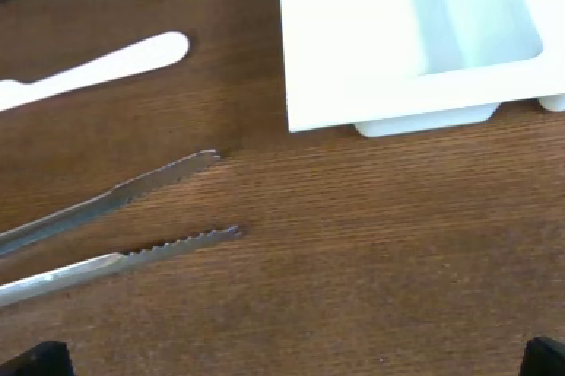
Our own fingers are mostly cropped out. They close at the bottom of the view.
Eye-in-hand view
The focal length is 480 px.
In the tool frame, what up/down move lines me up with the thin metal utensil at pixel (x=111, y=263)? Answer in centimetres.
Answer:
4.2cm down.
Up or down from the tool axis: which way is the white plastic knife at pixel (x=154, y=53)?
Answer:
Up.
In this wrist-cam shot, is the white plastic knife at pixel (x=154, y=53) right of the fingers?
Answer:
Nope.
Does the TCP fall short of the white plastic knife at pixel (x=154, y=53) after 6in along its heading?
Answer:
Yep.
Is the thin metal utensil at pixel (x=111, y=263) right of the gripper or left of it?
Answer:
Left.
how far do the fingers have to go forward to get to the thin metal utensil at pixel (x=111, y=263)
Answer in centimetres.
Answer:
9.9cm.
